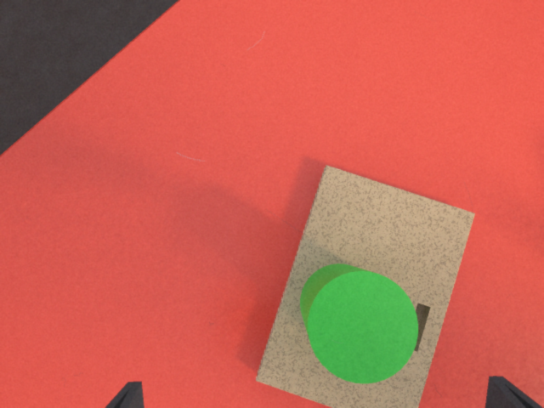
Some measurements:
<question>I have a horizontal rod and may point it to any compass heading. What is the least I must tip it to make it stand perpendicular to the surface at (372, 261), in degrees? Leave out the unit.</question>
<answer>90</answer>
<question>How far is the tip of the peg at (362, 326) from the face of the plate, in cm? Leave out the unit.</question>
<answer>5</answer>
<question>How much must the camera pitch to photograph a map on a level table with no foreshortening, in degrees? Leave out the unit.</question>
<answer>6</answer>
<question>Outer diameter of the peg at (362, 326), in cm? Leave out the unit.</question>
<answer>4</answer>
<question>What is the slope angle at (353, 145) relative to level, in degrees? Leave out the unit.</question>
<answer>0</answer>
